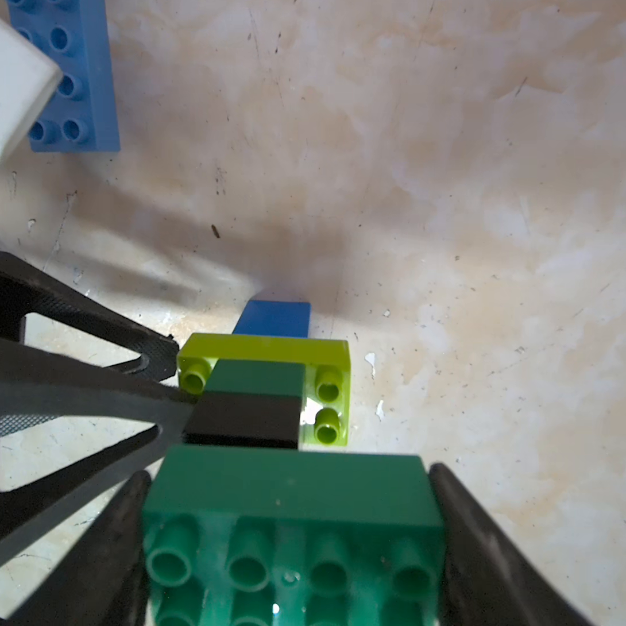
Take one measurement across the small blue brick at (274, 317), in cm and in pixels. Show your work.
Actual size ≈ 3.2 cm
Edges: (241, 316), (310, 320)
Apparent size = √((310 − 241)² + (320 − 316)²) = 69 px
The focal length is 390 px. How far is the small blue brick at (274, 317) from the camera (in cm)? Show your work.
Depth = focal length × actual size / apparent size = 390 × 3.2 / 69 = 18.1 cm
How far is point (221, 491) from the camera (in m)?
0.085
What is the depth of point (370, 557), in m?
0.079
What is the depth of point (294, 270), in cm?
18.9
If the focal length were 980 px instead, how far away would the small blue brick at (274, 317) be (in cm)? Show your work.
Depth = focal length × actual size / apparent size = 980 × 3.2 / 69 = 45.4 cm
